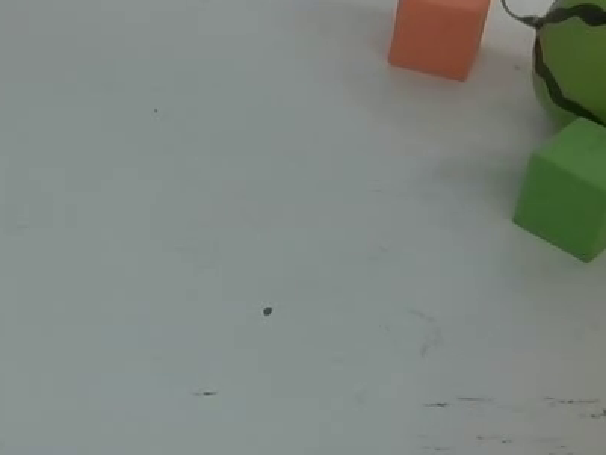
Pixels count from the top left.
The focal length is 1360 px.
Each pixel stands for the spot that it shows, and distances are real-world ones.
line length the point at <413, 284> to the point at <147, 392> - 113mm
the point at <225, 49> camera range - 623mm
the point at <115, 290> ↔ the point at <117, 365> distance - 38mm
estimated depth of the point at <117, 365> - 462mm
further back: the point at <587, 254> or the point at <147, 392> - the point at <587, 254>
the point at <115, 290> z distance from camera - 491mm
